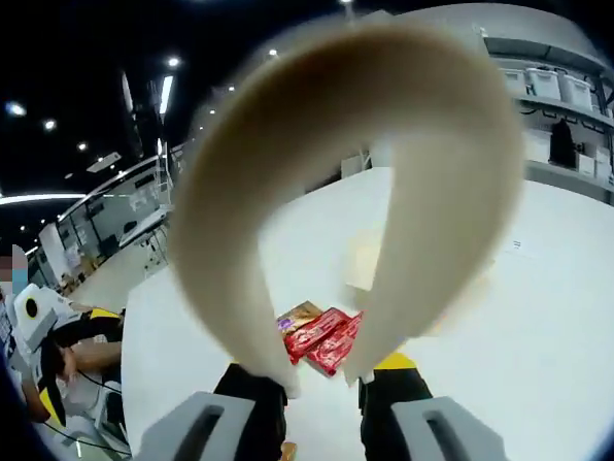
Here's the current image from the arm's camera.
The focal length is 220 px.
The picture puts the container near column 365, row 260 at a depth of 0.308 meters.
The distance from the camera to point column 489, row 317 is 0.167 meters.
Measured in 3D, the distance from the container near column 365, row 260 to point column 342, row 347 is 0.145 meters.
